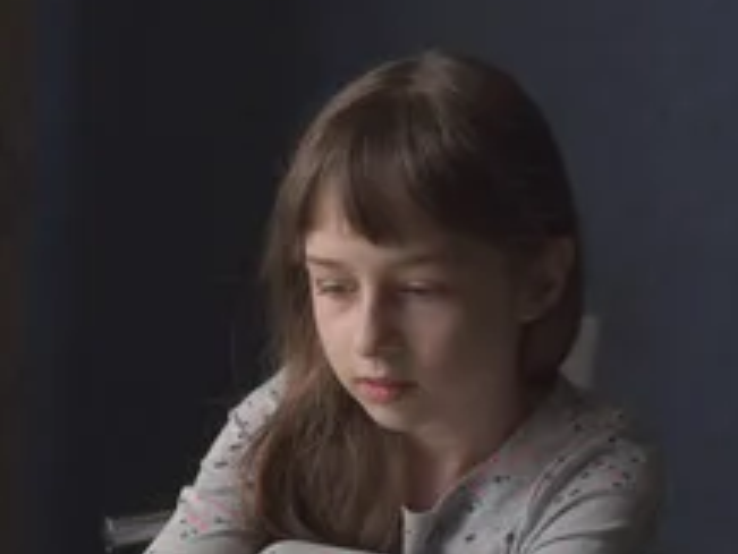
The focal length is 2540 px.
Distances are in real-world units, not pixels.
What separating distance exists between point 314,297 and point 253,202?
132 cm

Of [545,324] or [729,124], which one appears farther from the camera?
[729,124]

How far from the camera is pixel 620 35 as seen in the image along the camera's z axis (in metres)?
2.76

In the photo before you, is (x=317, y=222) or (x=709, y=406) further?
(x=709, y=406)

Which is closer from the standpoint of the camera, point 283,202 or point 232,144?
point 283,202

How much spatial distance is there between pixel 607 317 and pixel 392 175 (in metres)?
1.36

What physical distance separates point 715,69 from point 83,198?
694 mm

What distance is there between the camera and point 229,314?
2.86 metres

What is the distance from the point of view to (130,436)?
2.86m

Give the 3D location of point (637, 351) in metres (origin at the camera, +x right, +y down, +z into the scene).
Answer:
(0.29, 0.08, 2.80)

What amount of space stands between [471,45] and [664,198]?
0.87ft

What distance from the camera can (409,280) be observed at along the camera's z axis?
1469mm

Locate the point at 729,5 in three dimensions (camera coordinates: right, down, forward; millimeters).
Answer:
(377, -285, 2738)

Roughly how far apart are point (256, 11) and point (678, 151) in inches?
19.0

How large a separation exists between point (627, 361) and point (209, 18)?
23.3 inches

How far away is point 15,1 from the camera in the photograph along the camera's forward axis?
2.38 meters

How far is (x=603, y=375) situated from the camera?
2.81 metres

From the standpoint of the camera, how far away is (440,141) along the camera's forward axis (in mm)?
1477

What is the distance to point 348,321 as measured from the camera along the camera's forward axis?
1.47 metres

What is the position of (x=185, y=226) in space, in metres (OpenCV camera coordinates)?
(-0.20, -0.06, 2.83)

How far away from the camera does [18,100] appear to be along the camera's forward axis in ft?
7.92
